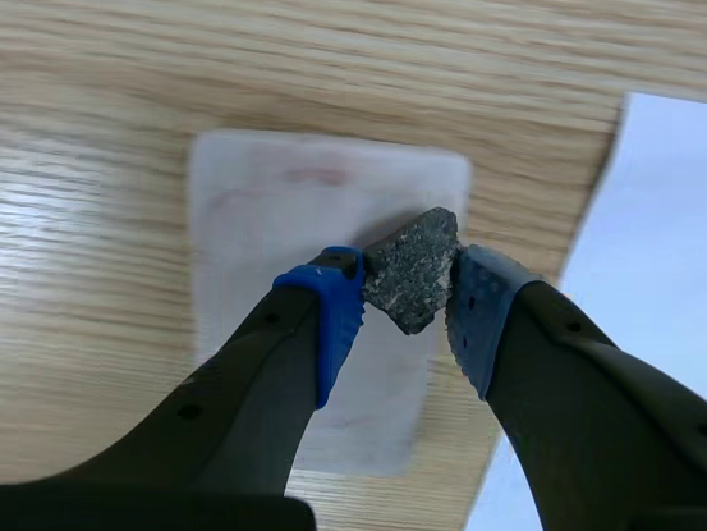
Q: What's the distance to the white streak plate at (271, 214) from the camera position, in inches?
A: 4.7 inches
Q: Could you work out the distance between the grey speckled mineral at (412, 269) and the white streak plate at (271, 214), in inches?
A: 1.5 inches
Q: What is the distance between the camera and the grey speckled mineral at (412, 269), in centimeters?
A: 13.0 centimeters
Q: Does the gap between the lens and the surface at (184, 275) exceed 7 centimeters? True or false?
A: true
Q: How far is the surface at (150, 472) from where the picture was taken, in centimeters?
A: 6.2 centimeters
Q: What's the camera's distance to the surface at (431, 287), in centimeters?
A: 13.1 centimeters
